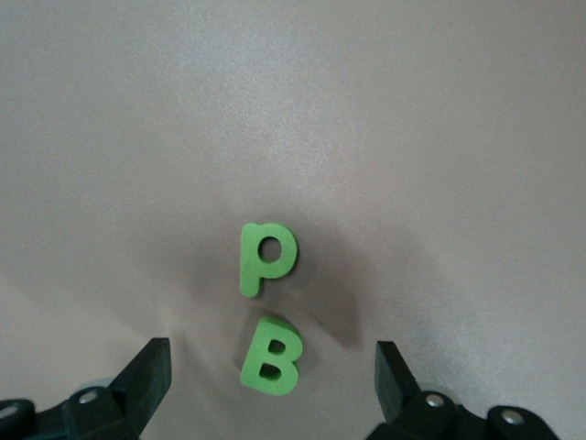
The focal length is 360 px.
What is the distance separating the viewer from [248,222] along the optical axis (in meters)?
0.160

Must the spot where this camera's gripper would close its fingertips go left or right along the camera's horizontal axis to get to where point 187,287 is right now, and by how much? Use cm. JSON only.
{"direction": "left", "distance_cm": 4.0}

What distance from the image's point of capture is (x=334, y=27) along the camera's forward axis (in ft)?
0.506

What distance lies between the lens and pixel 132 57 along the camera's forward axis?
157mm

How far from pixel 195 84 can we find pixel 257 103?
0.029 m

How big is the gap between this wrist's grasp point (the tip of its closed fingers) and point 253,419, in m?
0.031

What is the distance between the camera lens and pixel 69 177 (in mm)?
160

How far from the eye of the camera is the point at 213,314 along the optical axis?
0.163m

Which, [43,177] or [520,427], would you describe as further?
[43,177]

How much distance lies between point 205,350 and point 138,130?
0.105 meters

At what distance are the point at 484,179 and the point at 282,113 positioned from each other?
0.095m

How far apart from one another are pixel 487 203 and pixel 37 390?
0.226m

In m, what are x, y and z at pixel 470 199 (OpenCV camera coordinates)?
(0.078, -0.011, 0.158)

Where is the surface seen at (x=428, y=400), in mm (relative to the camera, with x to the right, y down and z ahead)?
(39, 52, 105)

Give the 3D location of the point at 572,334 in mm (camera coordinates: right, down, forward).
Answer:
(126, 50, 161)

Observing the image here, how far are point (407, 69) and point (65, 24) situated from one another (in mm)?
153

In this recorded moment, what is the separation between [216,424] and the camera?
0.547 feet

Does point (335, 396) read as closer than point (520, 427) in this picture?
No

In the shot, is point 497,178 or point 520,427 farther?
point 497,178

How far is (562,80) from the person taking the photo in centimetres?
15.4

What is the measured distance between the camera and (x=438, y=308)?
6.34 inches

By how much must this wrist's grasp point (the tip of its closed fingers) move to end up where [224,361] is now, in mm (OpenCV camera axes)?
(-23, 2, 0)

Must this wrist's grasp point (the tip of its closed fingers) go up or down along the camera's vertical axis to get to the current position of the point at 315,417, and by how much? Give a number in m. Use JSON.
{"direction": "down", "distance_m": 0.029}

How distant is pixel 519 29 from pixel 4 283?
0.849ft

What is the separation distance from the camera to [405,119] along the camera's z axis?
0.156m
